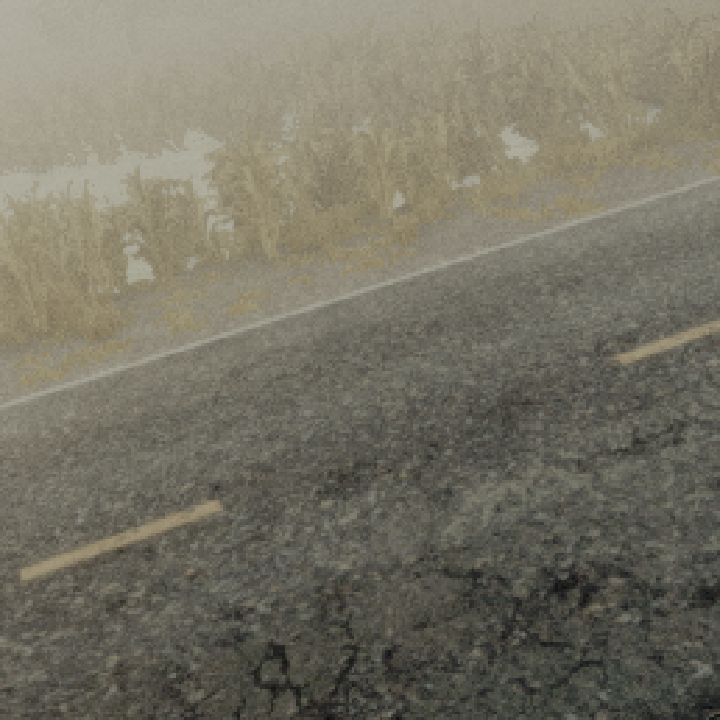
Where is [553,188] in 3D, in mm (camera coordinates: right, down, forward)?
(2991, -2799, 14814)

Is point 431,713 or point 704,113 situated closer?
point 431,713

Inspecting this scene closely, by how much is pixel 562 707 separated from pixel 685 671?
789 mm

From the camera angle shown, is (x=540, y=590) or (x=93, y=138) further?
(x=93, y=138)

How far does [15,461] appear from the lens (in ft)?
29.3

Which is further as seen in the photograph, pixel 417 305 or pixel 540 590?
pixel 417 305

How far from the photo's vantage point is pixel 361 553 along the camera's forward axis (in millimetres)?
7058

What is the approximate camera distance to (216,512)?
25.3ft

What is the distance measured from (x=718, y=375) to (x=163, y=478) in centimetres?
511

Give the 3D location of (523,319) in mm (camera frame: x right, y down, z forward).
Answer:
(1706, -482, 10211)

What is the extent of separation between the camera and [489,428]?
329 inches

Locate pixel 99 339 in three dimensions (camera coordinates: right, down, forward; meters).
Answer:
(-3.65, -0.30, 11.99)

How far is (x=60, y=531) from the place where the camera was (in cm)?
772

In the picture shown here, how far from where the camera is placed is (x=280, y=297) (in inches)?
490

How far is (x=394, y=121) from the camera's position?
2004 cm

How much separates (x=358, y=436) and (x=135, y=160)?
1786 centimetres

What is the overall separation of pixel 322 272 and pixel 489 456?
18.8ft

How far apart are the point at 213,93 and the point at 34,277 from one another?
1187 centimetres

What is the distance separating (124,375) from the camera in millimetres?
10542

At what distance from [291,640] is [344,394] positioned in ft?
10.8

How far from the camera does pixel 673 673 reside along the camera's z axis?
234 inches

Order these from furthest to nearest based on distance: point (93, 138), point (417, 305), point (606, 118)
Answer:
1. point (93, 138)
2. point (606, 118)
3. point (417, 305)

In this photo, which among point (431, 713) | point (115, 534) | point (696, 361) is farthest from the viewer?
point (696, 361)
